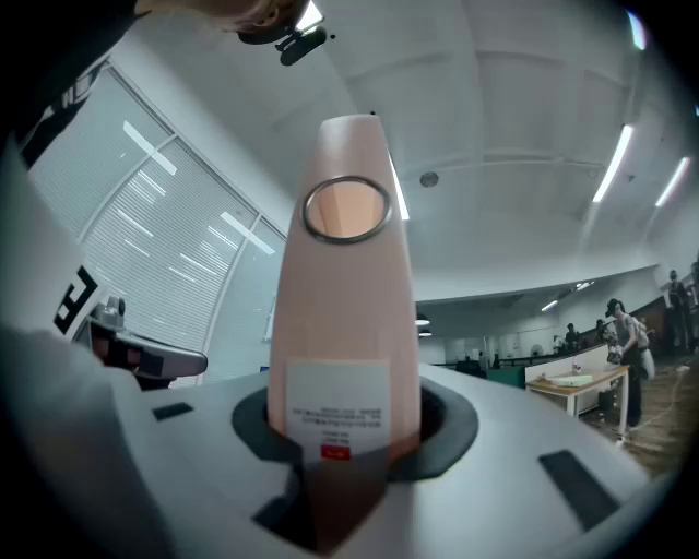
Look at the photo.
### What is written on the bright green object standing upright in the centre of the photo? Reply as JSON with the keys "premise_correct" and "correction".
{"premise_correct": false, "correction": "The upright object in the centre is pale pink, not bright green; it has a label with small print and a red patch, but the text is too small to read."}

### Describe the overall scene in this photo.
A wide fisheye view shows a pale pink, tapering object with a metal-rimmed oval opening held upright close to the camera, with white gripper parts around it. Behind it is a large room with a white ceiling, strip lights and windows with blinds on the left. On the right, people stand on a wood-look floor near a light wooden table.

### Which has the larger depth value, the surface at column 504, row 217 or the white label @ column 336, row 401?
surface at column 504, row 217

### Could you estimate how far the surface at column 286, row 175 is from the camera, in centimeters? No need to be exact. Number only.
185

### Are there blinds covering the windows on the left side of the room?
Yes, the large windows on the left are covered by horizontal blinds.

